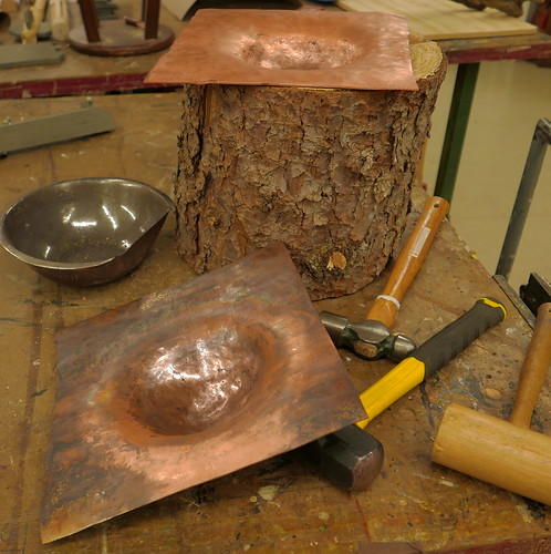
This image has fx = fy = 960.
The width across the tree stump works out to 31 centimeters.
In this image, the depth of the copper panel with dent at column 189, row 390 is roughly 105 centimeters.
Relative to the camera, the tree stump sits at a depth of 114 centimeters.
